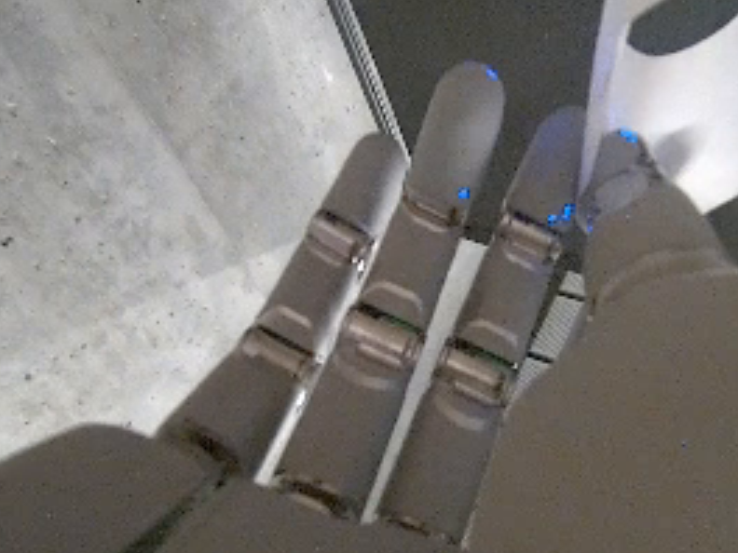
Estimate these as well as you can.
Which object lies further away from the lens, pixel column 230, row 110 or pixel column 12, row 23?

Pixel column 230, row 110

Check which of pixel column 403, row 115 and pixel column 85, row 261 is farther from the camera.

Pixel column 403, row 115

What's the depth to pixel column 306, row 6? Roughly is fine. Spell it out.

Eighty-two centimetres

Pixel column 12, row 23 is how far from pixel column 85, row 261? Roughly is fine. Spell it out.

Nineteen centimetres

